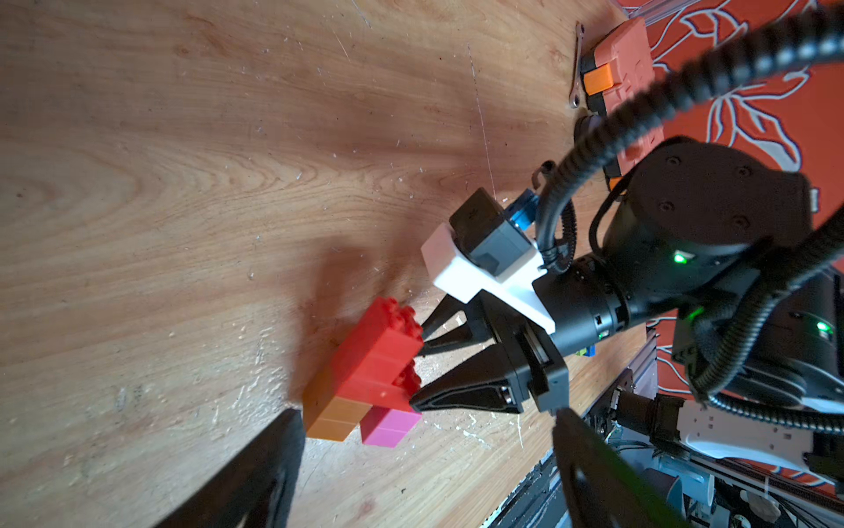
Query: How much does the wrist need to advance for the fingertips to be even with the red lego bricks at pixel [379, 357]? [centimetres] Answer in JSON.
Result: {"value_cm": 8.4}
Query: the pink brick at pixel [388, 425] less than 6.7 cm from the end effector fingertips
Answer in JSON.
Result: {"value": false}
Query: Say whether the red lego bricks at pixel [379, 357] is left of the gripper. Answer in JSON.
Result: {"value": true}
